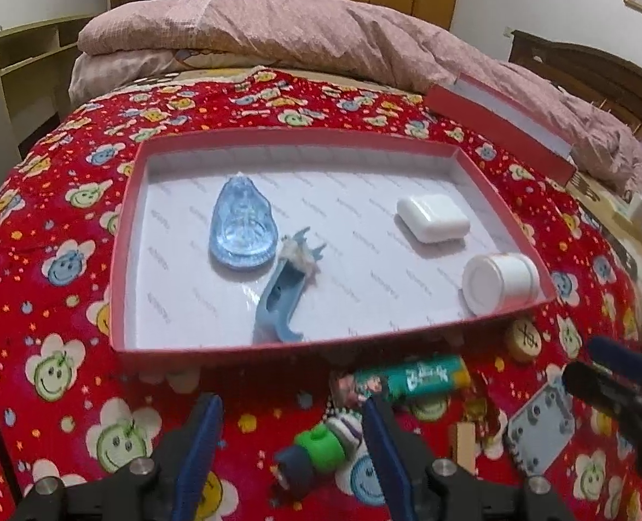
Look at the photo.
Distance (the red tray located at (123, 248), the white bottle located at (498, 284)): 9 in
distance between the teal tube located at (424, 379) and the green-and-blue toy located at (312, 456): 3 in
Euclidean distance pixel (55, 481) to pixel (472, 267): 9 in
pixel (194, 249) depth (from camera): 8 in
depth reading for the teal tube located at (424, 379): 6 in
camera depth of pixel (55, 481): 2 in
